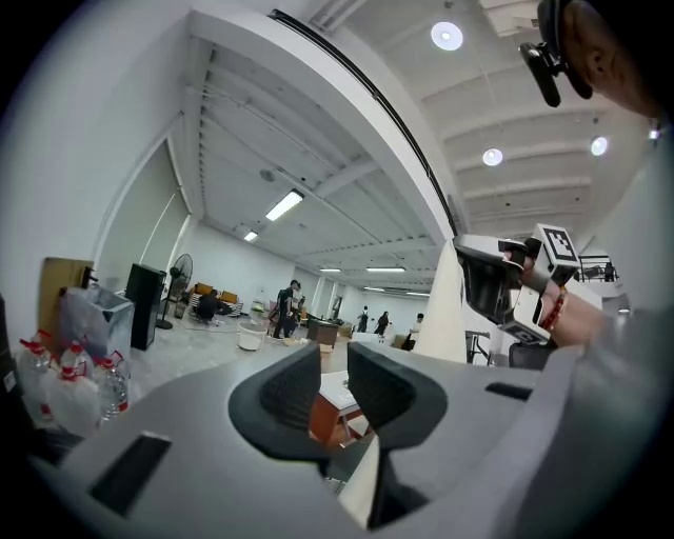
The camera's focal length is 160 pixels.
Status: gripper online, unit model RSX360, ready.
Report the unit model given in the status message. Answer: The model is RSX360.
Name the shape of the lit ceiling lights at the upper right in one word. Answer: Round
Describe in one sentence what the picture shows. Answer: A fisheye view past dark gripper fingers shows a large white indoor space with ceiling lights, several people in the background, water bottles and a standing fan on the left, and a person's arm holding a device on the right.
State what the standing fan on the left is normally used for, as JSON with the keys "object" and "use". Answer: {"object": "standing fan", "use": "moving air to cool people or a room"}
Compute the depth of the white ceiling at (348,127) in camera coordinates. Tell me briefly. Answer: The depth of the white ceiling at (348,127) is 1.03 metres.
